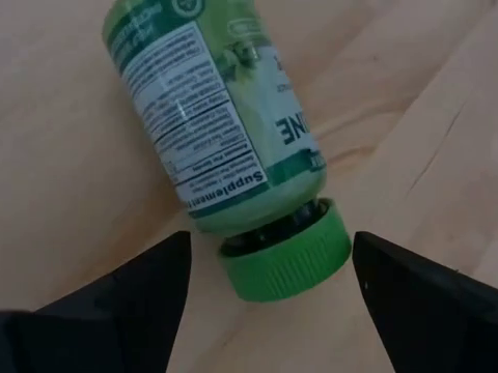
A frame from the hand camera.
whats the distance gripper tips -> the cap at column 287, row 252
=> 0.4 inches
